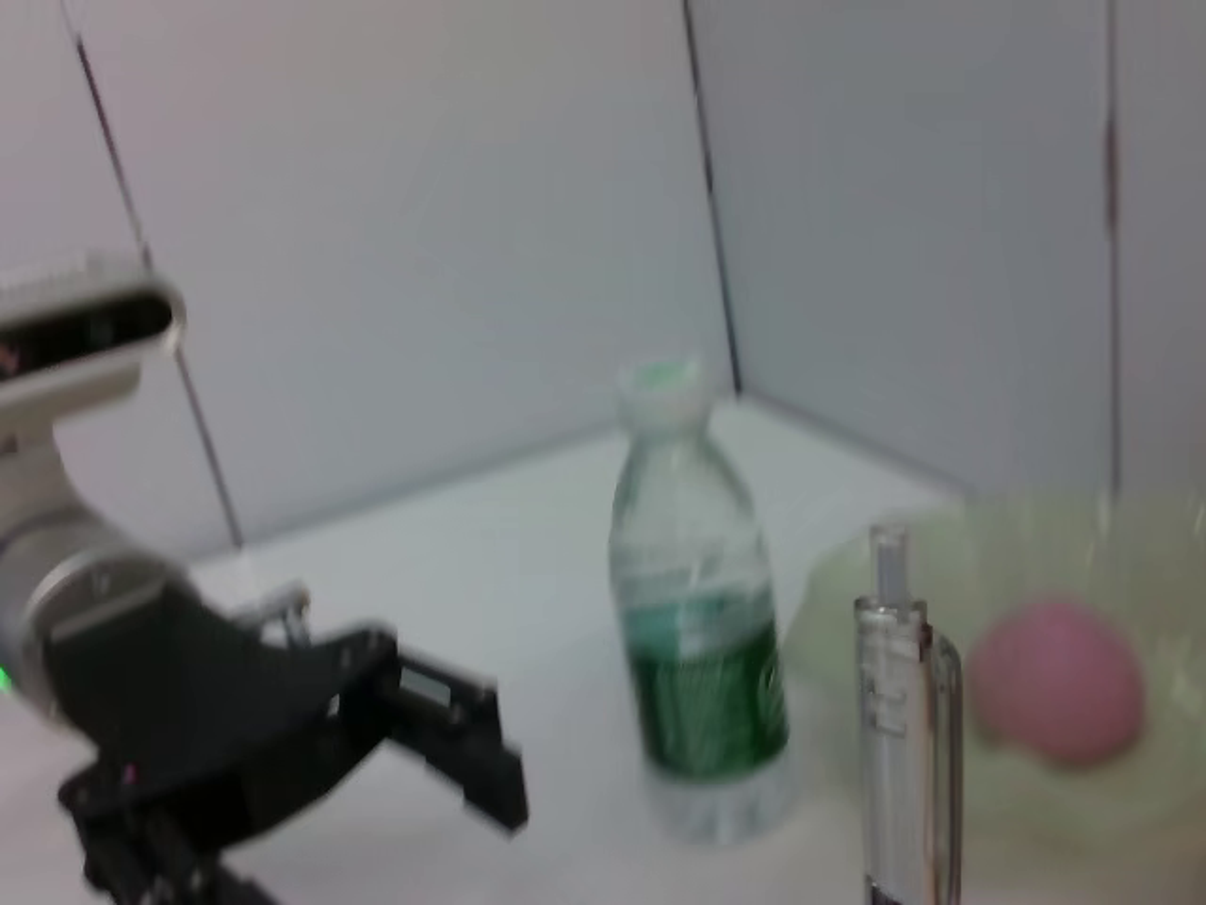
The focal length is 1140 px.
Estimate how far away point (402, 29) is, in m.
0.766
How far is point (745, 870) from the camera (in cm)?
42.6
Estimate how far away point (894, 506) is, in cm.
69.1
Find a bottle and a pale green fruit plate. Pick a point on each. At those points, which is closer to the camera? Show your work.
Bottle: at (688, 551), depth ≈ 40.5 cm
Pale green fruit plate: at (1127, 555), depth ≈ 51.5 cm
Depths: 40.5 < 51.5
Answer: bottle
